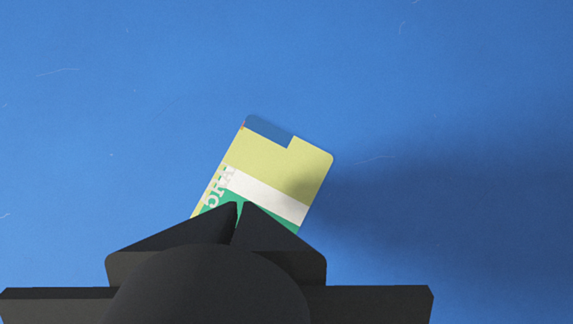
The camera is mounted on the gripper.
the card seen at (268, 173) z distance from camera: 0.190 meters
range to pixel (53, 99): 0.192 meters
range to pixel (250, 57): 0.201 meters
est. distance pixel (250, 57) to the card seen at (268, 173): 0.068 meters
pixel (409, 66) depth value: 0.204 meters
